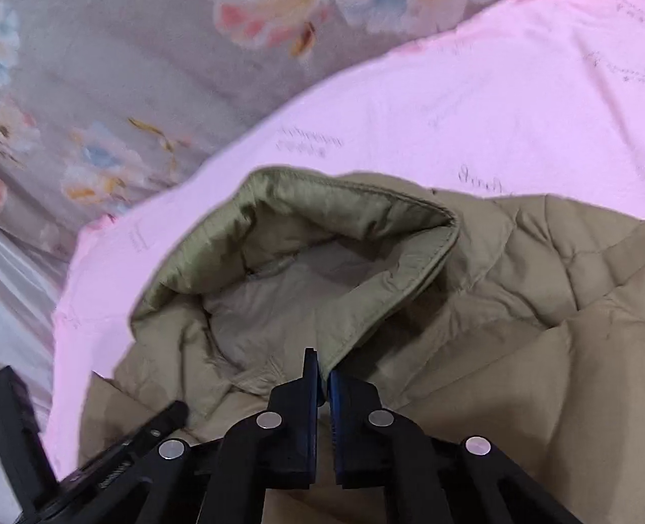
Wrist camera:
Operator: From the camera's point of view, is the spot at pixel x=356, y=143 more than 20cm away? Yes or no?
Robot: yes
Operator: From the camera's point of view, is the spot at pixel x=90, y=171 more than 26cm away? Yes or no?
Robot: yes
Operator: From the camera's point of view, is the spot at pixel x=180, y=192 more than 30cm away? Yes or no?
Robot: yes
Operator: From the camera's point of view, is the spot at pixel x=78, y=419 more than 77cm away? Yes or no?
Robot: no
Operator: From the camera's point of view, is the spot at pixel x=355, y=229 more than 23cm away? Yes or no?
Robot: no
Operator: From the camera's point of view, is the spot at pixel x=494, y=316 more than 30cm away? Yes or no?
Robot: no
